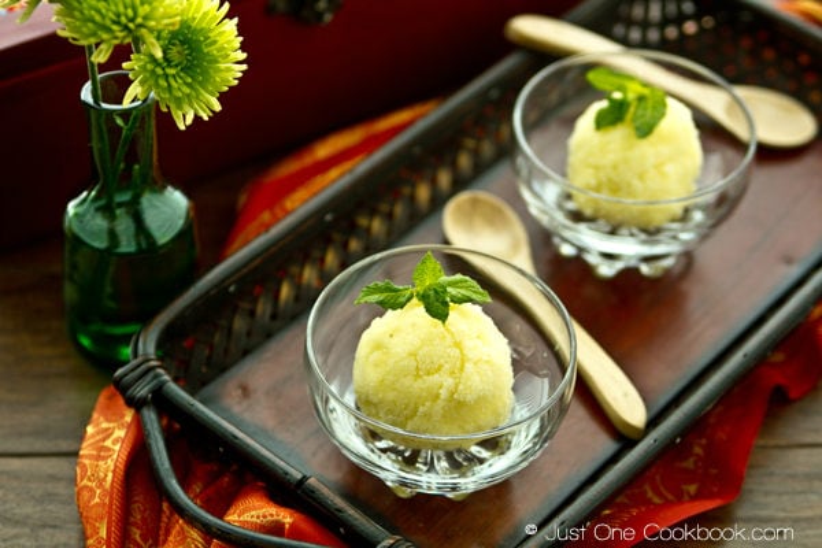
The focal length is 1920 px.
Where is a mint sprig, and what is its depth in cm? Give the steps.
Pixel: (426, 291)
Endpoints: (360, 292), (484, 289)
Size in pixels = √((484 - 360)² + (292 - 289)²) = 124 px
True size ≈ 4.2 cm
Distance from the camera = focal length · true size / size in pixels = 1920 · 4.2 / 124 = 65.0 cm
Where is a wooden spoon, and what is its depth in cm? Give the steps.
Pixel: (708, 99)
Endpoints: (511, 19), (815, 134)
Size in pixels = √((815 - 511)² + (134 - 19)²) = 325 px
True size ≈ 13.7 cm
Distance from the camera = focal length · true size / size in pixels = 1920 · 13.7 / 325 = 80.9 cm
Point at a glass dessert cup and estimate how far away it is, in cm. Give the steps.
Pixel: (429, 451)
Endpoints: (308, 377), (574, 374)
Size in pixels = √((574 - 308)² + (377 - 374)²) = 266 px
True size ≈ 9.4 cm
Distance from the camera = focal length · true size / size in pixels = 1920 · 9.4 / 266 = 67.8 cm
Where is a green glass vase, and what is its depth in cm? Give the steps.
Pixel: (123, 228)
Endpoints: (118, 365), (126, 74)
Size in pixels = √((126 - 118)² + (365 - 74)²) = 291 px
True size ≈ 10.6 cm
Distance from the camera = focal length · true size / size in pixels = 1920 · 10.6 / 291 = 69.9 cm
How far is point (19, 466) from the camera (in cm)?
70.0
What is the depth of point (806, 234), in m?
0.770
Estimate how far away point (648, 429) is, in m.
0.688
